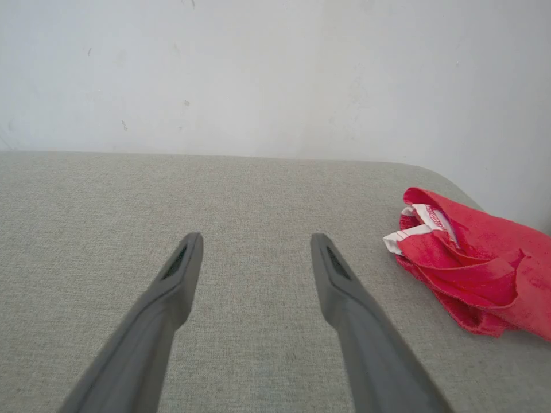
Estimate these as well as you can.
How far away does the garment seen at column 489, row 270 sit from the point where this was shot (centimeters)? Leave out the unit. Answer: 20.0
How much more depth does pixel column 523, row 31 have than pixel column 39, row 302 (centimeters)? Leave out the unit. Answer: 27.5
Which is at less depth: pixel column 235, row 308 or pixel column 45, row 109? Answer: pixel column 235, row 308
depth from camera for pixel column 458, row 47
Use centimeters. Leave out the unit. Answer: 47.8
Estimate how far from the lens pixel column 346, row 61 is. Use centimeters. Leave out the unit. Answer: 48.4
